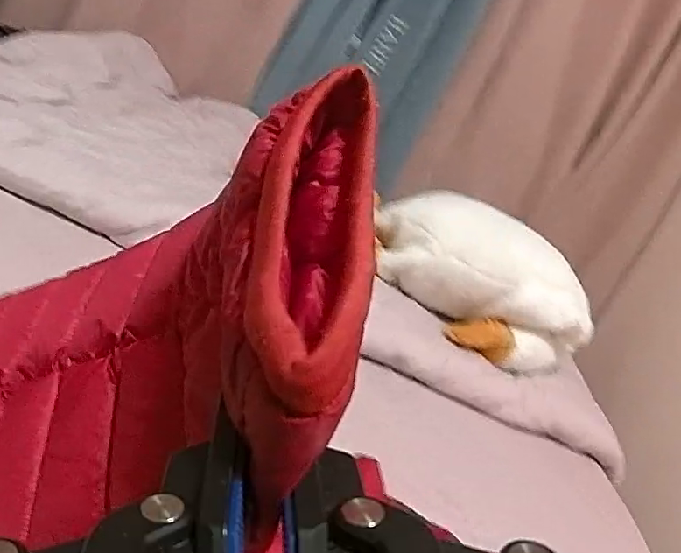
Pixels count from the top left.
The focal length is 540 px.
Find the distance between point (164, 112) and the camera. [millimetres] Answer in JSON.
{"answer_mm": 1106}

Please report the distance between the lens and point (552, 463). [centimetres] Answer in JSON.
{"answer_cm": 83.1}

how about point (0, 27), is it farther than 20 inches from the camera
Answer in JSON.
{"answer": true}

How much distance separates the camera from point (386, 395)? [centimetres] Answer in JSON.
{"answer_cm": 74.2}

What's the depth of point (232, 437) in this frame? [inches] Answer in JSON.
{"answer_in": 3.6}

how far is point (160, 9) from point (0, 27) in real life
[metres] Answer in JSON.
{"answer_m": 0.420}

